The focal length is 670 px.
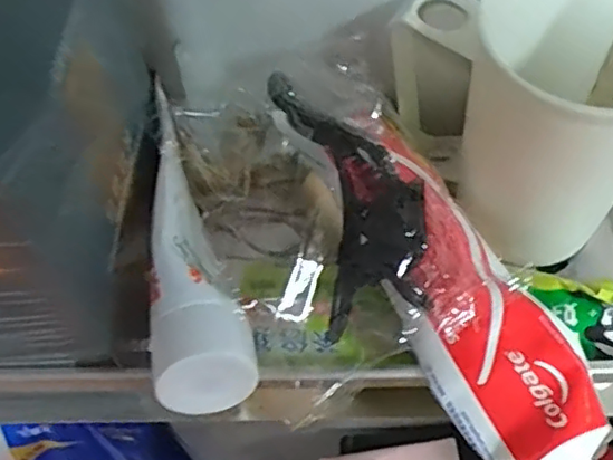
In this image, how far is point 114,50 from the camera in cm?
26.3

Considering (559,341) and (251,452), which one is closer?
(559,341)

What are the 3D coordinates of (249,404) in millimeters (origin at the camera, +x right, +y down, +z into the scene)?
(-23, 71, 275)

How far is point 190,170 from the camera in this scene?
26.0 centimetres

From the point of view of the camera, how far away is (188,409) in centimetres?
22.9

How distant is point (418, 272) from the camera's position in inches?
9.72

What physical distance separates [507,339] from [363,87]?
0.115 meters

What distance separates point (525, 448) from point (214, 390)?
105 millimetres

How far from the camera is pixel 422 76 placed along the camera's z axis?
1.009 feet

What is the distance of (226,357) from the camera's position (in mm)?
218

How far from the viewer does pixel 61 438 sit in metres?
0.714

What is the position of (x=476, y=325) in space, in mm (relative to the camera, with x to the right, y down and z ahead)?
(61, 34, 236)

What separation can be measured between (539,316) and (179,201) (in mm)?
141

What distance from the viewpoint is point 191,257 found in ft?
0.853

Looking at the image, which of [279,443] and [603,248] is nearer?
[603,248]

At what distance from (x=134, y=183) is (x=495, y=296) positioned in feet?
0.491

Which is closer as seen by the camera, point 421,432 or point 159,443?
point 421,432

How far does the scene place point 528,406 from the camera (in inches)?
8.85

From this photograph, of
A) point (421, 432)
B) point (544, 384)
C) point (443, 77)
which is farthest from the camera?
point (421, 432)

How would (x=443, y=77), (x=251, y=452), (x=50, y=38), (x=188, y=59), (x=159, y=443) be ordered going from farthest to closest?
(x=251, y=452) > (x=159, y=443) > (x=443, y=77) > (x=188, y=59) > (x=50, y=38)

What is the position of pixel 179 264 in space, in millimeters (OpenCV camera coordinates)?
(-43, 12, 235)

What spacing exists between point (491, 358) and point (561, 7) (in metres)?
0.140

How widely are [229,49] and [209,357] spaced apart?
133 millimetres
